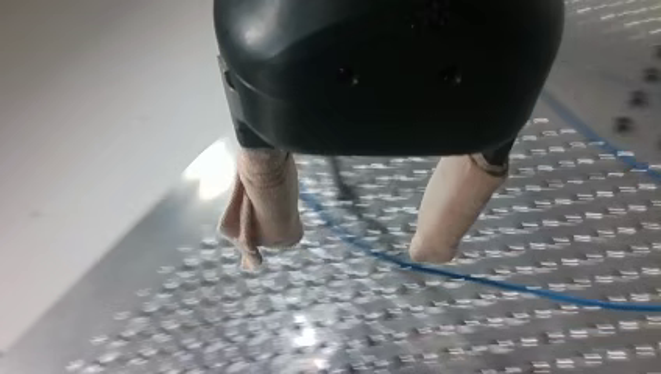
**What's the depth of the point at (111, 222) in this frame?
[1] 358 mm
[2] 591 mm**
1

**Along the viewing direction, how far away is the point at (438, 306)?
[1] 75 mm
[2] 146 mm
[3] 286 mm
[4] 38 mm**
3

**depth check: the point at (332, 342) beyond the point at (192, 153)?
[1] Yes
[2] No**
2

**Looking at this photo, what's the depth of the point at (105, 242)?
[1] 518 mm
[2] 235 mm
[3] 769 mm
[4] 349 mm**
4

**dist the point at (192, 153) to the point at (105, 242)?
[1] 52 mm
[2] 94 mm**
2

